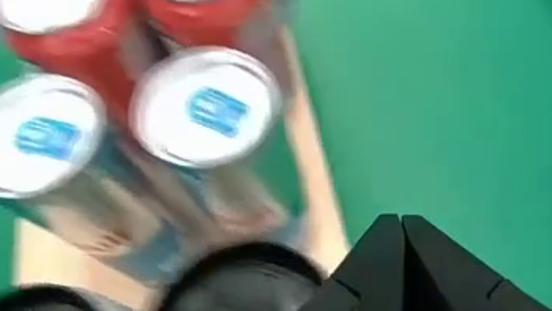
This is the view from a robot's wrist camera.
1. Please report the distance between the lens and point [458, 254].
8.1 cm.
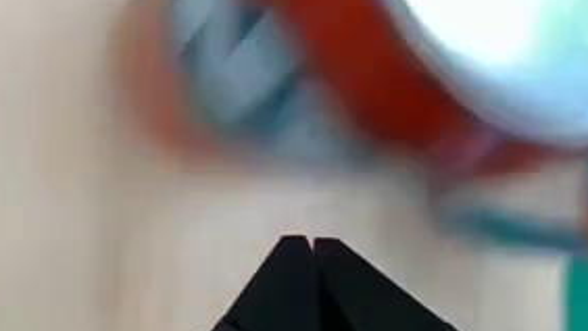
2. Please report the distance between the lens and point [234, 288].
18.1 cm.
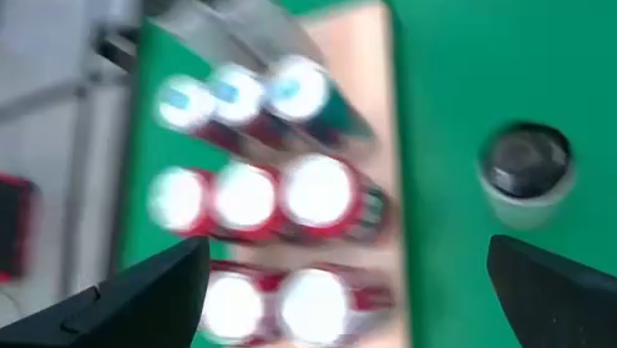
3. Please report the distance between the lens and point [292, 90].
29.9 cm.
